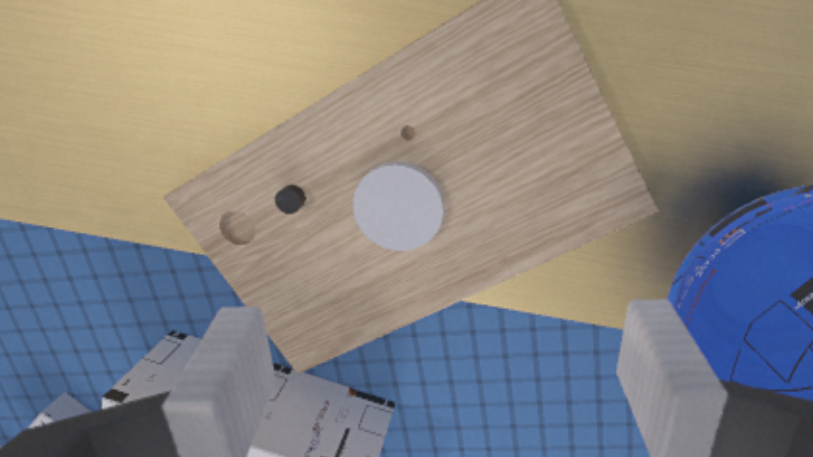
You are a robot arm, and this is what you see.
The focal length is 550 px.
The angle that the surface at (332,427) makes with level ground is 90°.
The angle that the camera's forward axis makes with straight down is 25°.
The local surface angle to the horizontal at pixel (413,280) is 0°.
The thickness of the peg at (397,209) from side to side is 4 centimetres.
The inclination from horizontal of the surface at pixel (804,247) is 0°.
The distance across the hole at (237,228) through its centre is 2 centimetres.
